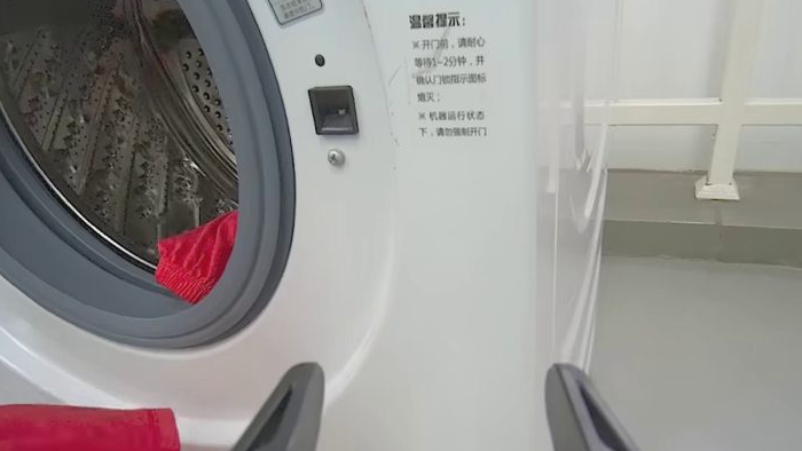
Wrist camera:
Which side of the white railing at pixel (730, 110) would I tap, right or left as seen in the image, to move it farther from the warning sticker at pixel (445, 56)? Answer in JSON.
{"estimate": "left"}
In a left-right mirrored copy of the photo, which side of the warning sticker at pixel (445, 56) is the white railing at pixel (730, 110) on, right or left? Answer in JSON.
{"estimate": "left"}
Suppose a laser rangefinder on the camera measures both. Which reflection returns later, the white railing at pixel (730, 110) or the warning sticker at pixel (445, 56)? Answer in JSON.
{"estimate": "the white railing"}
